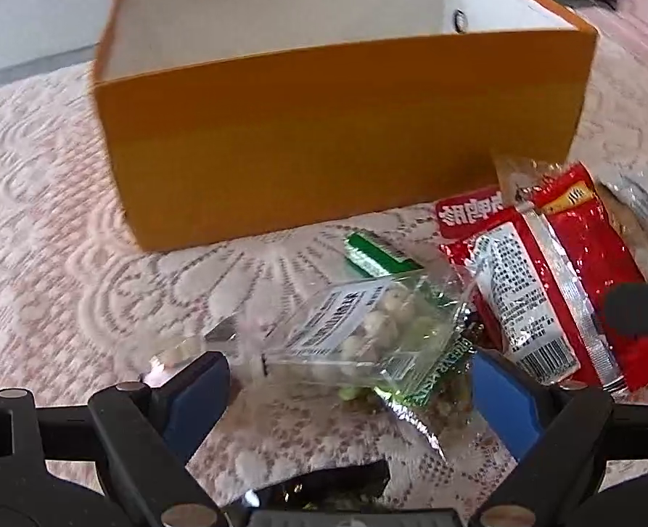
1. Point to an open orange box.
(342, 124)
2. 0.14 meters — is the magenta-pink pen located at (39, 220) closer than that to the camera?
I don't see a magenta-pink pen.
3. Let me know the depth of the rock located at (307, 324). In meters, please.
I can't find the rock in this picture.
